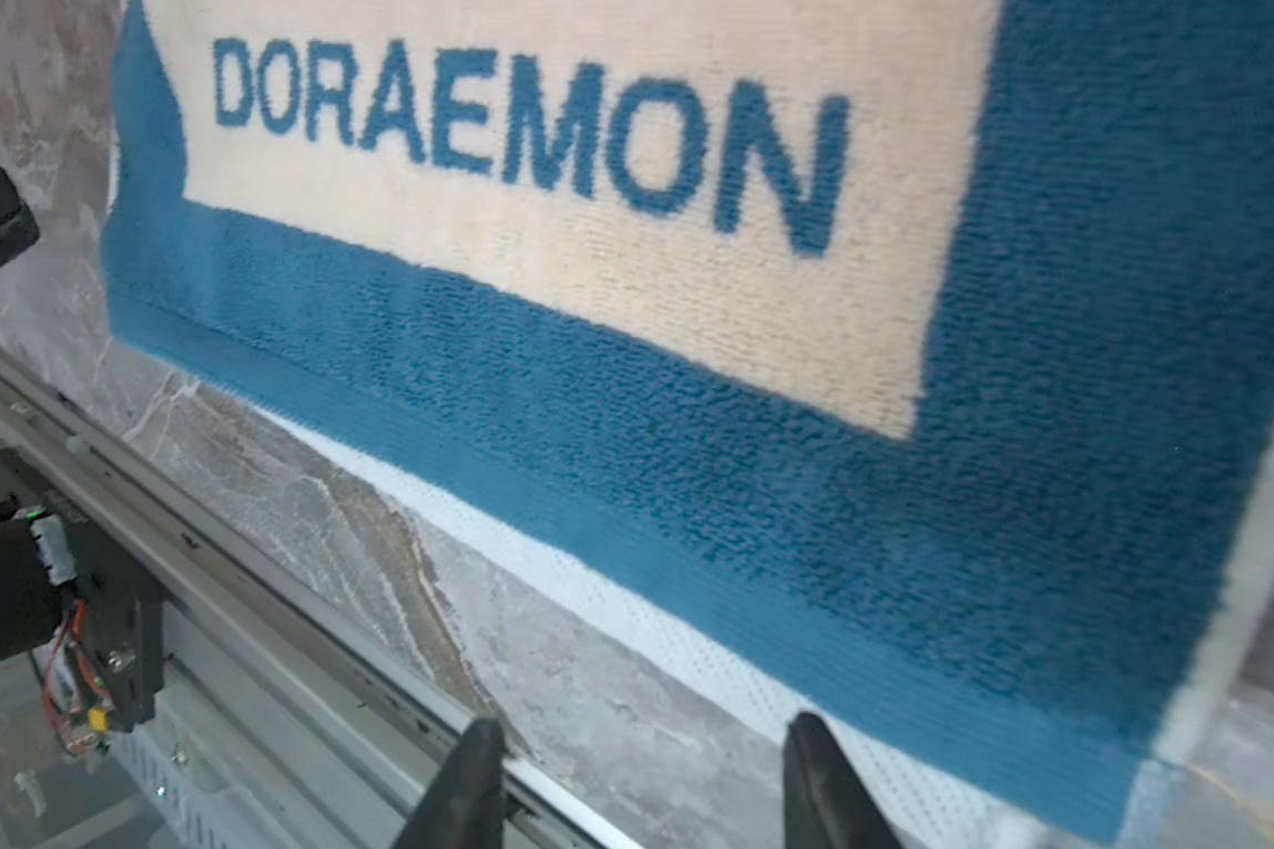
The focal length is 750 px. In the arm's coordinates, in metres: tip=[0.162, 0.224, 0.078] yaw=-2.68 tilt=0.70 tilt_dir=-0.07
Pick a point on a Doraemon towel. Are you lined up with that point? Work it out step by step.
Doraemon towel: at (787, 96)
Where the gripper would land, going straight down: (817, 580)
Offset right in the picture ≈ -0.006 m
Offset up in the picture ≈ 0.083 m
Picture right, in the arm's axes = (cos(yaw), sin(yaw)) = (cos(-2.68), sin(-2.68)) = (-0.895, -0.445)
Picture up, in the arm's axes = (-sin(yaw), cos(yaw)) = (0.445, -0.895)
Move = offset right · picture right + offset up · picture up = -0.006 · (-0.895, -0.445) + 0.083 · (0.445, -0.895) = (0.042, -0.072) m
New position = tip + move = (0.162, 0.224) + (0.042, -0.072) = (0.204, 0.152) m
Length of the move = √(0.042² + (-0.072)²) = 0.083 m
Lined up (within 0.02 m)? 0.083 ≥ 0.02, so no
